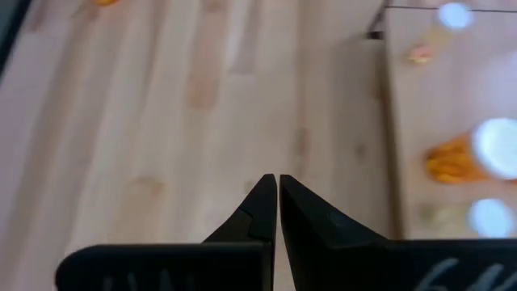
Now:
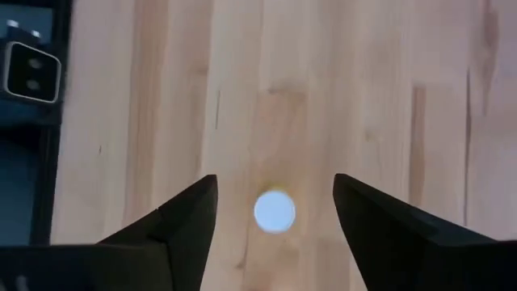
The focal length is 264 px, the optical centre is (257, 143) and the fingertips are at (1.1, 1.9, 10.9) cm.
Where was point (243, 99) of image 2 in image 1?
[116, 185]
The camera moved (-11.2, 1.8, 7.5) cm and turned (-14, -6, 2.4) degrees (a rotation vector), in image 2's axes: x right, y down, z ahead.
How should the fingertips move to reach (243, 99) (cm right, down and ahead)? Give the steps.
Same point in image 1: (116, 185)
Lens distortion: small
Corrected for the turn = (116, 185) rotated by (14, 6, -2.4) degrees = (152, 125)
Disparity in x = 152 - 243 = -91 px
Pixels from centre = 152 - 257 = -105 px
Depth = (focal length × move right - pixels from centre × move ahead) / disparity = (264 × (-11.2) - (-105) × 7.5) / (-91) = (-2956.8 - (-787.5)) / (-91) = -2169.3 / (-91) = 23.8 cm
Right of the camera = (x - centre x) × depth / focal length = (243 - 257) × 23.8 / 264 = -1.3 cm
Down from the camera = (y - centre y) × depth / focal length = (99 - 143) × 23.8 / 264 = -4.0 cm
Offset = (right, down, depth) - fingertips = (-1.3, -4.0, 23.8) - (1.1, 1.9, 10.9) = (-2.4, -5.9, 12.9) cm
Between the fingers? no
